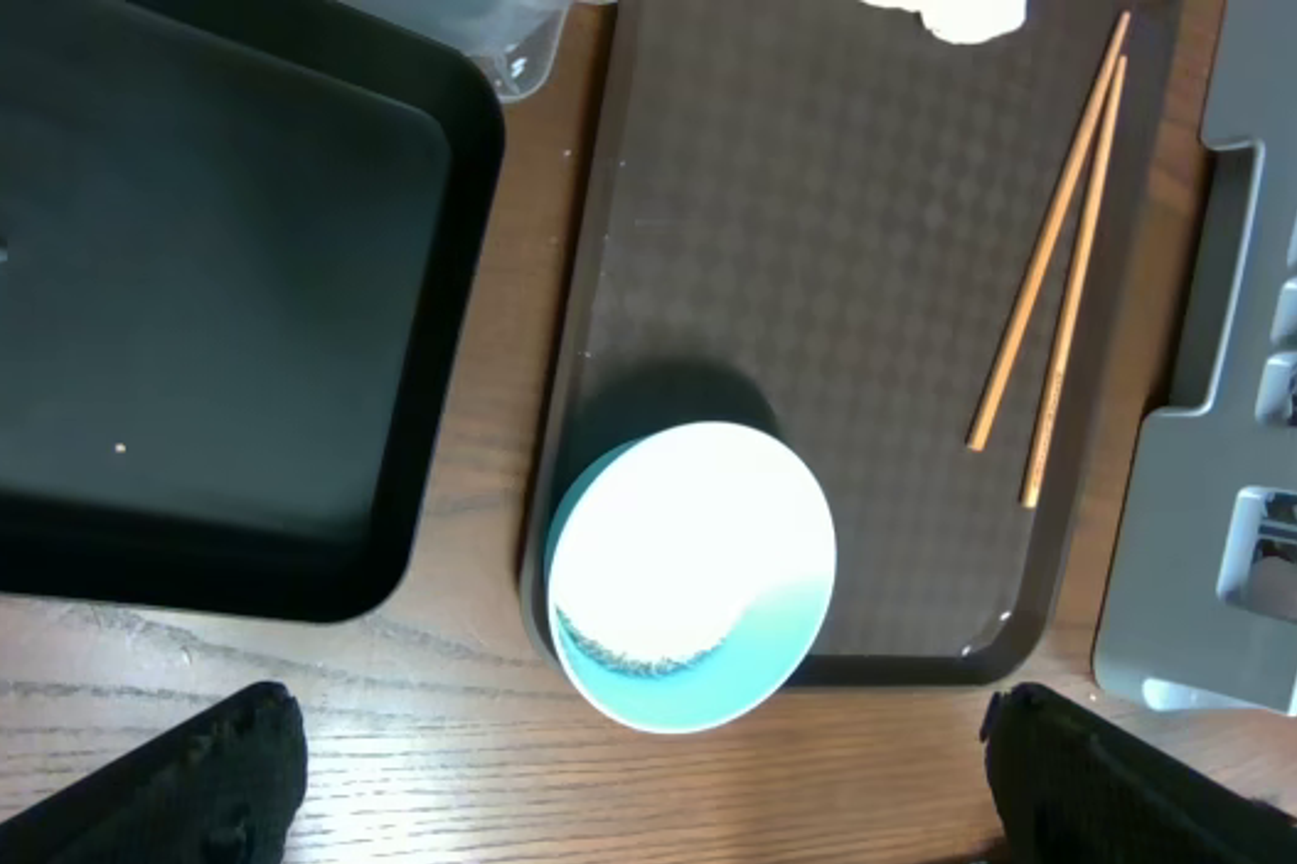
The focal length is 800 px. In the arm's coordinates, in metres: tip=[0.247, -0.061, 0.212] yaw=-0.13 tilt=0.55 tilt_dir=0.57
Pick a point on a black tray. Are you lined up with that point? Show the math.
Black tray: pixel (830, 151)
Going straight down, the gripper lands at: (390, 473)
Gap right in the picture ≈ 0.188 m
Gap up in the picture ≈ 0.134 m
Picture right, in the arm's axes = (cos(yaw), sin(yaw)) = (cos(-0.13), sin(-0.13)) = (0.992, -0.130)
Picture up, in the arm's axes = (-sin(yaw), cos(yaw)) = (0.130, 0.992)
Move = gap right * picture right + gap up * picture up = 0.188 * (0.992, -0.130) + 0.134 * (0.130, 0.992) = (0.204, 0.108) m
Target = tip + move = (0.247, -0.061) + (0.204, 0.108) = (0.451, 0.047) m
Length of the move = sqrt(0.204^2 + 0.108^2) = 0.231 m
Lined up (within 0.02 m)? 0.231 >= 0.02, so no
